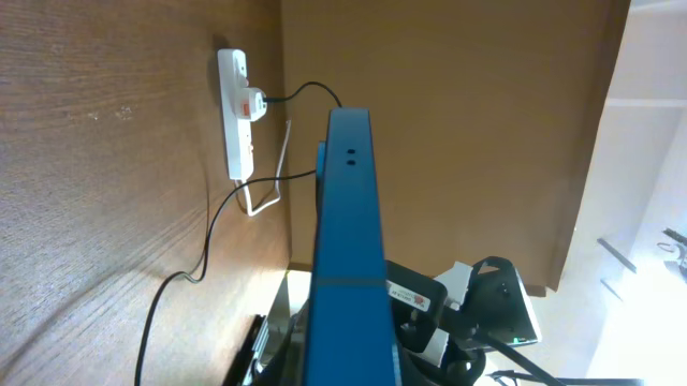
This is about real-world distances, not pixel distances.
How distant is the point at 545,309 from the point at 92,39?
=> 3.071 meters.
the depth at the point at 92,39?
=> 0.290 meters.
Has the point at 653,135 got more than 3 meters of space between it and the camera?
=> No.
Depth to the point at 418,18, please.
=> 0.832 meters.
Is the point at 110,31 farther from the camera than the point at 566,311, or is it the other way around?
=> The point at 566,311.
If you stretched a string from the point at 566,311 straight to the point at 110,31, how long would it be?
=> 3.143 meters.
